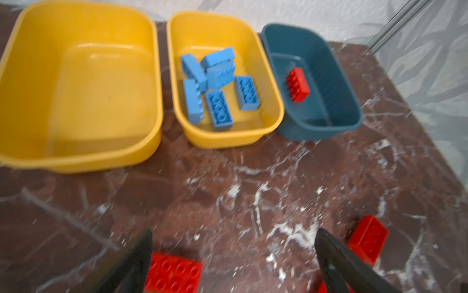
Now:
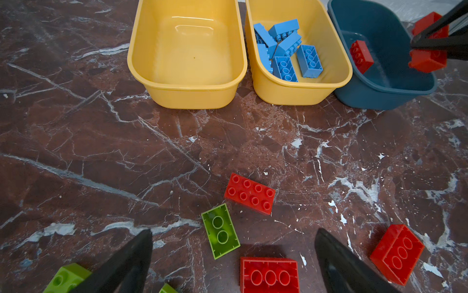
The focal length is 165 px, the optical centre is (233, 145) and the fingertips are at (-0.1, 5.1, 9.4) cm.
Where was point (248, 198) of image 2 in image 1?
[167, 285]
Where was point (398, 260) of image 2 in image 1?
out of view
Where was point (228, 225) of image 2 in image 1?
out of view
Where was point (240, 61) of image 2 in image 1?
[154, 114]
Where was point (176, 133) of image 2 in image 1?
[80, 204]
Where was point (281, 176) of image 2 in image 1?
[215, 236]
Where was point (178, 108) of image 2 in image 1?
[81, 172]
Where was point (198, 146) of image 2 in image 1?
[109, 218]
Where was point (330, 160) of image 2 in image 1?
[269, 205]
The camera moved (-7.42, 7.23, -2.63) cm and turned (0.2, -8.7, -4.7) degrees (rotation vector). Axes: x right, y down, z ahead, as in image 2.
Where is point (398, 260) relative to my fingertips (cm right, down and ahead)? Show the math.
Same point in image 1: out of view, so can't triangulate
Estimated depth ≈ 21.0 cm
Right of the camera ≈ 21.2 cm
Down from the camera ≈ 13.7 cm
From the fingertips = (right, down, depth) - fingertips = (21.2, 13.7, 21.0) - (-0.1, 5.1, 9.4) = (21.3, 8.6, 11.6) cm
Between the fingers? no
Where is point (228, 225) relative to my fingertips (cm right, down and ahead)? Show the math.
Same point in image 1: out of view, so can't triangulate
Estimated depth ≈ 19.9 cm
Right of the camera ≈ -0.6 cm
Down from the camera ≈ 9.0 cm
From the fingertips = (right, down, depth) - fingertips = (-0.6, 9.0, 19.9) - (-0.1, 5.1, 9.4) = (-0.5, 3.9, 10.5) cm
Between the fingers? no
